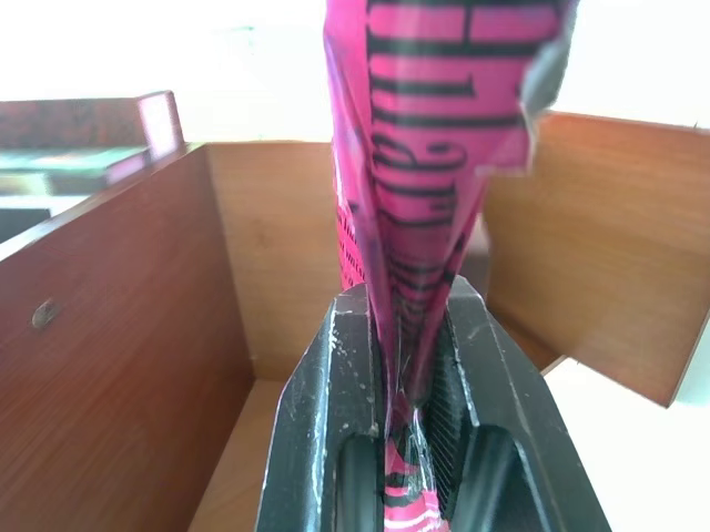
Measured from the camera, the spot at pixel (453, 335) is 0.066 m away.
Measured from the camera, the spot at pixel (424, 509) is 0.084 m away.
Measured from the camera, the spot at pixel (348, 375) is 0.061 m away.
